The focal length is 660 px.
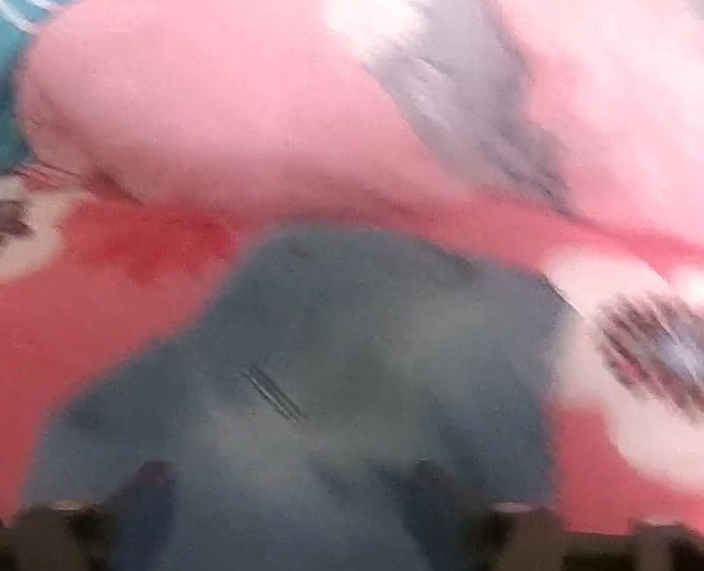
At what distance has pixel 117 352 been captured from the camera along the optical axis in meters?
0.40

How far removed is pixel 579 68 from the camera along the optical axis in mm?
450

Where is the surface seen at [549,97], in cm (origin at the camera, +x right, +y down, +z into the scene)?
(15.3, -14.6, 48.0)

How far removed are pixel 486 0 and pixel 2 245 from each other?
45.8 centimetres

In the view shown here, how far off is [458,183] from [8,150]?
1.463 ft

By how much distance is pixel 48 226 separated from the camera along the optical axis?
1.819 feet

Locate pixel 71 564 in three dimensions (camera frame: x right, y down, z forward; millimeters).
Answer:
(-34, 34, 71)

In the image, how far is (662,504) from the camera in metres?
0.30

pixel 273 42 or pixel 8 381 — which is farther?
pixel 273 42

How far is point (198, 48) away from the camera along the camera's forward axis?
500mm

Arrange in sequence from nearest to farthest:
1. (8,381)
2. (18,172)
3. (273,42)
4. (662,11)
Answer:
(8,381) → (662,11) → (273,42) → (18,172)

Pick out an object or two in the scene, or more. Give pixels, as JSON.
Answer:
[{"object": "jeans", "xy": [301, 397]}]

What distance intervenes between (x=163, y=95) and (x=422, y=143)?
21.0 cm

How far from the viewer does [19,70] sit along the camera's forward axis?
1.741ft

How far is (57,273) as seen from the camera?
19.24 inches

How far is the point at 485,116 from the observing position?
0.53 meters

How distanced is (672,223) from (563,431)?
24.2 cm

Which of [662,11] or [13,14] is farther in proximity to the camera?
[13,14]
